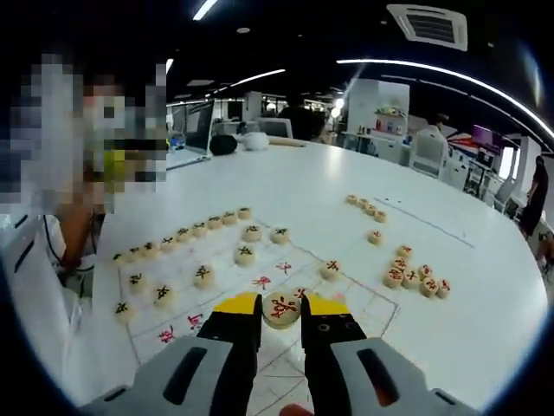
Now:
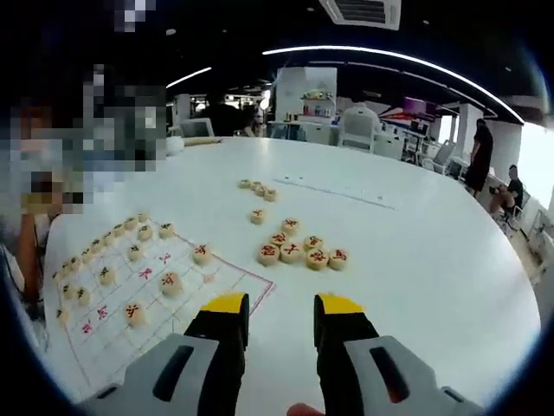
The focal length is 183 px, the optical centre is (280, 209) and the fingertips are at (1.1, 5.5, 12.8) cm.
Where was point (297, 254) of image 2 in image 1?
[416, 280]
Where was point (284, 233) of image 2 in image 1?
[403, 258]
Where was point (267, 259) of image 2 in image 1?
[394, 283]
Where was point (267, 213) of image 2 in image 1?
[382, 235]
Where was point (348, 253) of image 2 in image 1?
[450, 284]
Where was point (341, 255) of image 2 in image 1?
[446, 285]
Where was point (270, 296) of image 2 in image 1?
[397, 318]
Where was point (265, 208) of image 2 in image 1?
[380, 230]
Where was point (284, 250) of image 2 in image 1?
[406, 275]
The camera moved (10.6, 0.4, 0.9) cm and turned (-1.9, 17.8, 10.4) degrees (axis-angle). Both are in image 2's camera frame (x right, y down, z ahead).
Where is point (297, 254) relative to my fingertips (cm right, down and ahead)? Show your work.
In image 1: (416, 280)
Lens distortion: too large to triangulate
Estimated depth ≈ 20.9 cm
Right of the camera ≈ 1.9 cm
Down from the camera ≈ 5.3 cm
From the fingertips = (right, down, depth) - fingertips = (1.9, 5.3, 20.9) - (1.1, 5.5, 12.8) = (0.8, -0.2, 8.1) cm
If I closed now, would that point be between the fingertips? no
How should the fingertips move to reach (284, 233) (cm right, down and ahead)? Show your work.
In image 1: (403, 258)
Lens distortion: too large to triangulate
Estimated depth ≈ 24.3 cm
Right of the camera = (x - centre x) × depth / focal length = (284 - 280) × 24.3 / 183 = 0.5 cm
Down from the camera = (y - centre y) × depth / focal length = (233 - 209) × 24.3 / 183 = 3.2 cm
From the fingertips = (right, down, depth) - fingertips = (0.5, 3.2, 24.3) - (1.1, 5.5, 12.8) = (-0.6, -2.3, 11.5) cm
If I closed now, would that point be between the fingertips? no
